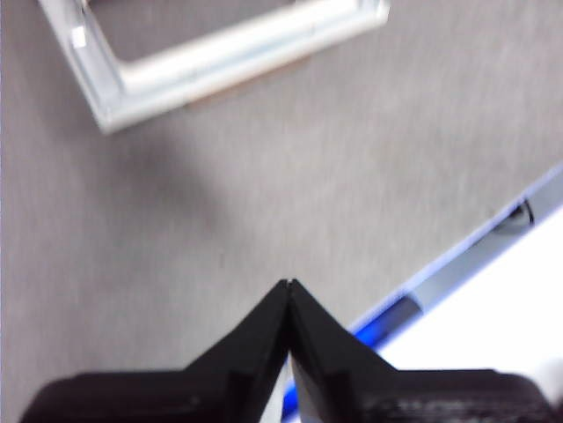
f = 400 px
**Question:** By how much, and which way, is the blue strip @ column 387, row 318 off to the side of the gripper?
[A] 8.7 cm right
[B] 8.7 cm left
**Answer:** [A]

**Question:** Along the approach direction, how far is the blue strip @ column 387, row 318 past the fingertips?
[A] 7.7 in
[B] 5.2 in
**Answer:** [A]

